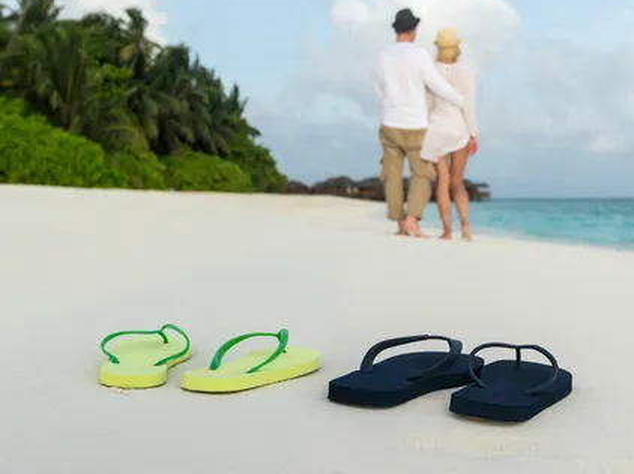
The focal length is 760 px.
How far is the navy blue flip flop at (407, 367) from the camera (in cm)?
187.3
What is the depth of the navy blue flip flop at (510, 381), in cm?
175.0
